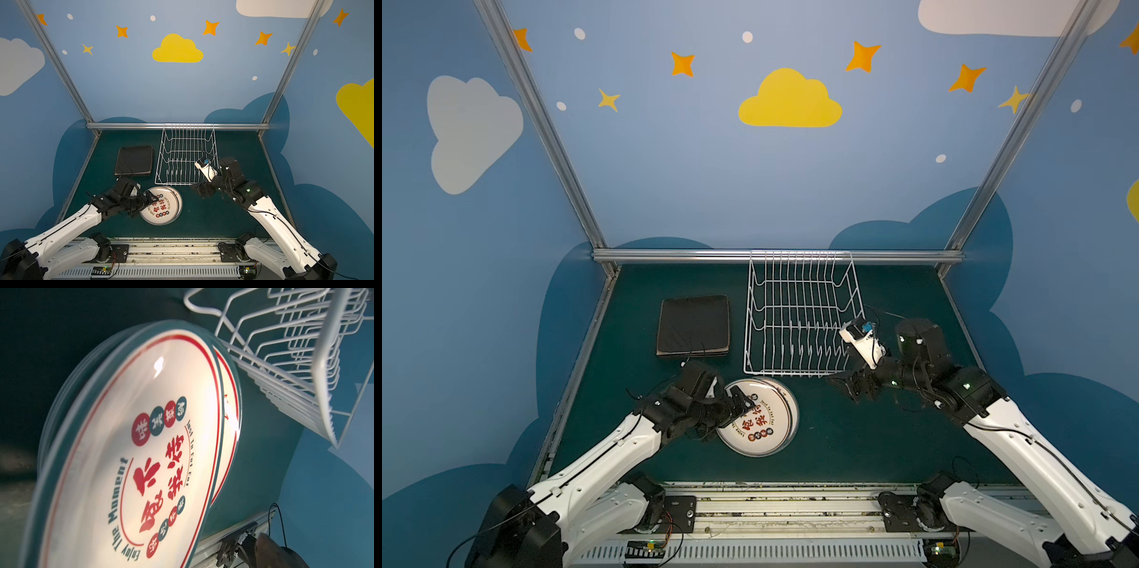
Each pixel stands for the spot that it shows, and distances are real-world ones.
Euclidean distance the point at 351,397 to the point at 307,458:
8.8 inches.
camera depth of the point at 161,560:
6.9 inches.
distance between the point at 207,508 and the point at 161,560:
3.0 inches.
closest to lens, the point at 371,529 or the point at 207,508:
The point at 207,508.
